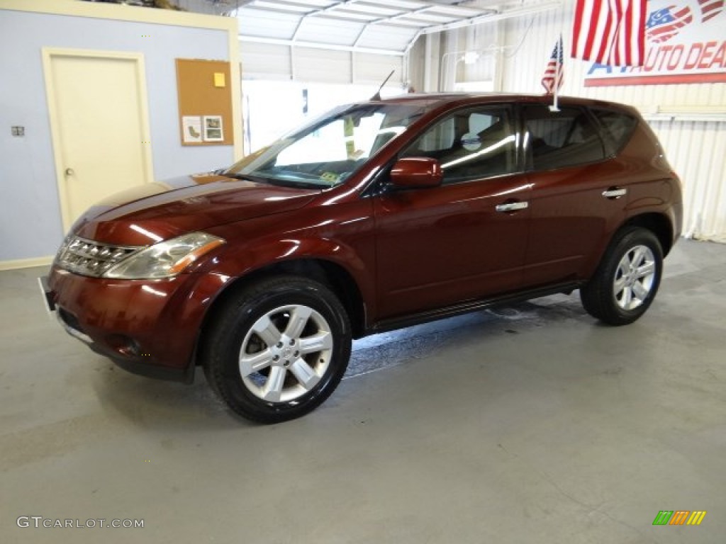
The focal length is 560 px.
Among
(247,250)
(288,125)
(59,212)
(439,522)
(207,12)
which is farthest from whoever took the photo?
(288,125)

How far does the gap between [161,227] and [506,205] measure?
182 centimetres

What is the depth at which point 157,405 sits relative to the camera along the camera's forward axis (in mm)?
2795

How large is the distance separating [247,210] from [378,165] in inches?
27.1

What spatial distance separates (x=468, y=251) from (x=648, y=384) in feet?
4.11

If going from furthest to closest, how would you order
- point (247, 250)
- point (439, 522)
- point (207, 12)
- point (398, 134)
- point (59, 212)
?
point (207, 12), point (59, 212), point (398, 134), point (247, 250), point (439, 522)

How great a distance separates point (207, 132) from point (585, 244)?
433 cm

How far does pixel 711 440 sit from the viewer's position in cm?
257

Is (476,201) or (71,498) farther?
(476,201)

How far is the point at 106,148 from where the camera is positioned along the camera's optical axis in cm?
577

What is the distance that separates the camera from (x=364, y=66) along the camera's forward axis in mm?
11508

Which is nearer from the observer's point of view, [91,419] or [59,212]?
[91,419]

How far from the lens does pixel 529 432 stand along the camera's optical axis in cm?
261

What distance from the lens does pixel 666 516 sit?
205 centimetres

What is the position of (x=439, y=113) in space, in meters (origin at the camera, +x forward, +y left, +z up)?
(2.96, -0.41, 0.84)

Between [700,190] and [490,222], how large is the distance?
590 centimetres

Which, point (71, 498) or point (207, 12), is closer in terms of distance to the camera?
point (71, 498)

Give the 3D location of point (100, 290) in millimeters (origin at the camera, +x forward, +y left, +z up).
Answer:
(2342, 1102, -79)

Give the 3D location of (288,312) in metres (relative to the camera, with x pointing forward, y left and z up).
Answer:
(2.59, 0.35, -0.19)

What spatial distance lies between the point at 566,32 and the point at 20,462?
9492mm

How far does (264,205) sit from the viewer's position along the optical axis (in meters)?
2.56

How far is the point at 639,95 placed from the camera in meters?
8.03

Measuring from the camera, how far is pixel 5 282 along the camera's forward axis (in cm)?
497
